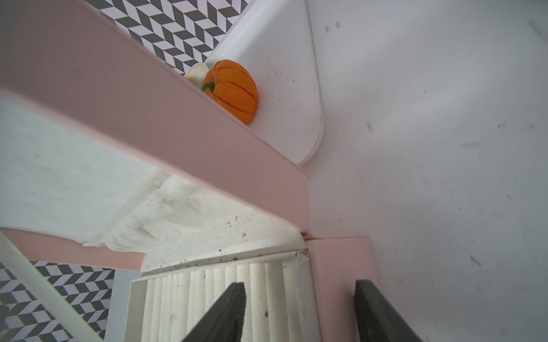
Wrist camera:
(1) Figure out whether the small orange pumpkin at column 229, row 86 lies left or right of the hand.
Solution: left
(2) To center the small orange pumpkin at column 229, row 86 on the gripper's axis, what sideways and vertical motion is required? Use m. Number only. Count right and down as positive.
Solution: (-0.07, -0.08)
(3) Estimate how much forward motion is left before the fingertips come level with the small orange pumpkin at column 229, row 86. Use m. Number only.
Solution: 0.18
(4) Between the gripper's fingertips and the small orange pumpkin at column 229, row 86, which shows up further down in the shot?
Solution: the gripper's fingertips
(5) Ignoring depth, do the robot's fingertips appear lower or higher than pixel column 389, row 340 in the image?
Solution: higher
